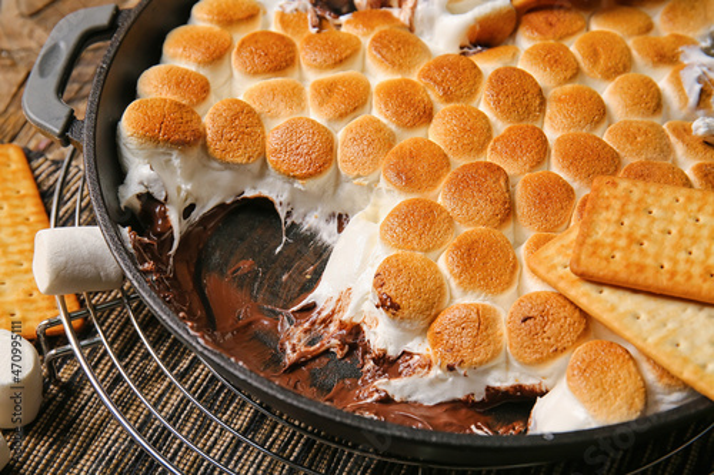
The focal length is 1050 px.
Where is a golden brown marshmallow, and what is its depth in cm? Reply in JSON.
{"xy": [162, 123], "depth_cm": 33.7}
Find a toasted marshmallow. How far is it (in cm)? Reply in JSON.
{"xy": [606, 381], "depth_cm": 29.4}
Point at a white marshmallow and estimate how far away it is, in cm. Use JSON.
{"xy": [74, 261], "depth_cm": 33.8}
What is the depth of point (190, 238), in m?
0.35
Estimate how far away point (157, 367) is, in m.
0.36
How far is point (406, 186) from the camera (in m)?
0.33
